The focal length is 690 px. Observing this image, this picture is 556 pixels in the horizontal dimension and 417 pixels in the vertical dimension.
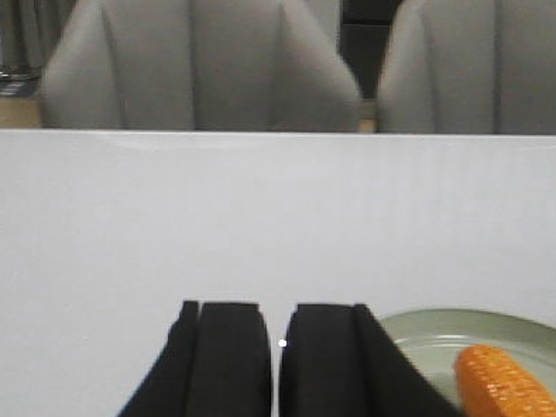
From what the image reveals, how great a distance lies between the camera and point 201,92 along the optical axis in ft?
3.773

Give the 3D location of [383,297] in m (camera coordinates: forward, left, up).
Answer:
(0.532, -0.080, -0.069)

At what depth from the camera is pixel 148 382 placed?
0.091 m

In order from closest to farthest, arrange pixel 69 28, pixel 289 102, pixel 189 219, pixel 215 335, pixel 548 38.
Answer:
pixel 215 335, pixel 189 219, pixel 69 28, pixel 289 102, pixel 548 38

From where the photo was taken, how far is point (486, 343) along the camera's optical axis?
45.9 centimetres

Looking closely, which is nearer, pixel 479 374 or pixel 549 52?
pixel 479 374

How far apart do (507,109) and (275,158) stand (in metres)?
0.597

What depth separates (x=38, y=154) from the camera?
2.519 ft

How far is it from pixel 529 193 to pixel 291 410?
701 mm

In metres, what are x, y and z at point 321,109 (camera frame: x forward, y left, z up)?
(1.089, -0.068, 0.157)

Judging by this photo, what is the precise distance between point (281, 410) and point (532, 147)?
85.8cm

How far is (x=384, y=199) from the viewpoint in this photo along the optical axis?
2.323ft

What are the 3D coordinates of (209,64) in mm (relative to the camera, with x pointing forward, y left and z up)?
(1138, 113, 239)

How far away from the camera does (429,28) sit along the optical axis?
117.0 cm

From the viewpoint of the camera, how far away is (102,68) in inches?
41.28

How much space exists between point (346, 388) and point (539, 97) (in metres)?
1.213

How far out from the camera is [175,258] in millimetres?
574

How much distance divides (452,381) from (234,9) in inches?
32.94

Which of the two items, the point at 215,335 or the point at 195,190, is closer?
the point at 215,335

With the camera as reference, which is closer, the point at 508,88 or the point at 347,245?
the point at 347,245

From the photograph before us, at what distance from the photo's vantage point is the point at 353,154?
0.827 m

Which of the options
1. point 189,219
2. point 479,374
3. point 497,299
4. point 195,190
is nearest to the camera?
point 479,374

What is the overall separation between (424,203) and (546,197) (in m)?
0.137
